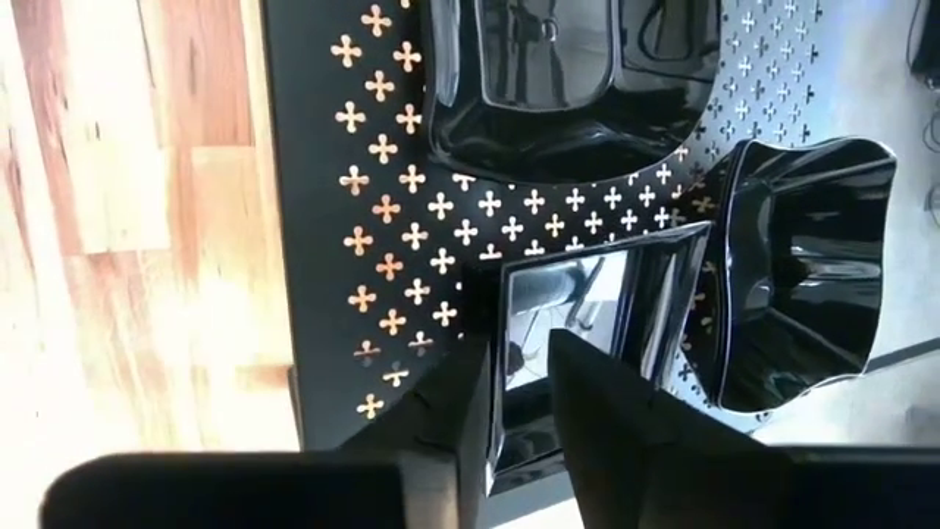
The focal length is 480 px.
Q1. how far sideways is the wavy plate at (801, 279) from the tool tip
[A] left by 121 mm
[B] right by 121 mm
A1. [B]

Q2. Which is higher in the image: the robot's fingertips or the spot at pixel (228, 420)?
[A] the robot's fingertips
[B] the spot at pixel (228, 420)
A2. [A]

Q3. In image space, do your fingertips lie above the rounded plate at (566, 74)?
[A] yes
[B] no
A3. [B]

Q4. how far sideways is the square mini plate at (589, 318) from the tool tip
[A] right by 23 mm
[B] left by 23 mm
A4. [A]

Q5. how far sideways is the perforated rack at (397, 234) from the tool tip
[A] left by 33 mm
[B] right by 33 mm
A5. [A]

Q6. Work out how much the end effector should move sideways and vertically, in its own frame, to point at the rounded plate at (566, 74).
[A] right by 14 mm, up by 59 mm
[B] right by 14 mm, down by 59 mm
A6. [A]

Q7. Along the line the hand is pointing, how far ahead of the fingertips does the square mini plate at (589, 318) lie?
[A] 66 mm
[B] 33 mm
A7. [B]

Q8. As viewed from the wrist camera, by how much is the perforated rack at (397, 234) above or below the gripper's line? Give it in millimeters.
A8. up by 17 mm

